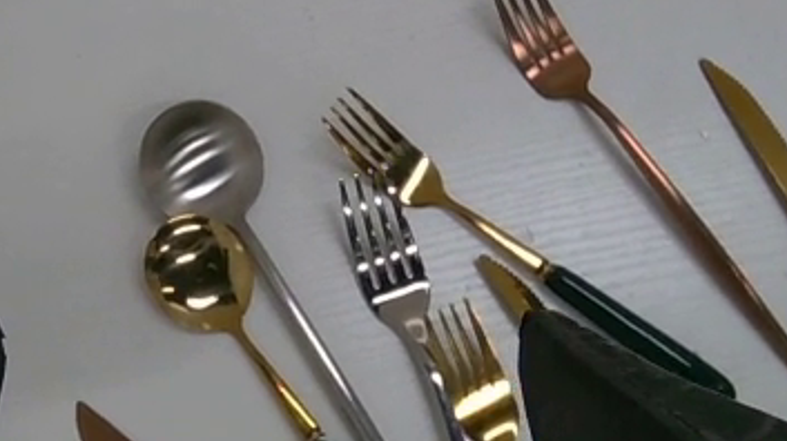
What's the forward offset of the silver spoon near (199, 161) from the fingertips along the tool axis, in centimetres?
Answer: 15.4 centimetres
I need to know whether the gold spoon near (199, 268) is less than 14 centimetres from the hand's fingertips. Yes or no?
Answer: No
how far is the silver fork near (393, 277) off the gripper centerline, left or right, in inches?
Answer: Right by 1.9 inches
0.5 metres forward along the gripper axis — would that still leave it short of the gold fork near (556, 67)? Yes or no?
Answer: No
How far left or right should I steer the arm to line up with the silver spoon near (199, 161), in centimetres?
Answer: Left by 2.8 centimetres
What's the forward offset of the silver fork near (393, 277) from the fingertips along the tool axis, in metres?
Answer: 0.123 metres
